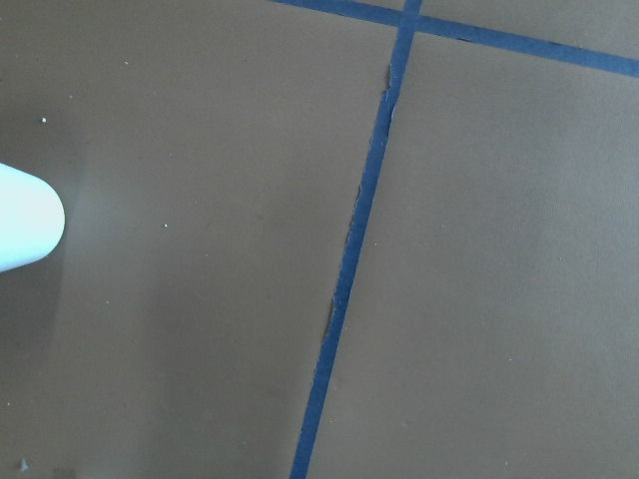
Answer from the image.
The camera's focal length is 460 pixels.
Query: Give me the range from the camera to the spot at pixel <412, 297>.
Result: 0.286 metres.
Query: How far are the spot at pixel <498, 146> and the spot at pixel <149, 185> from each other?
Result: 0.220 metres.
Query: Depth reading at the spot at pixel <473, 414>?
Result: 0.285 metres.
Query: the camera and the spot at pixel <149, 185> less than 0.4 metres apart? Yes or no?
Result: Yes.
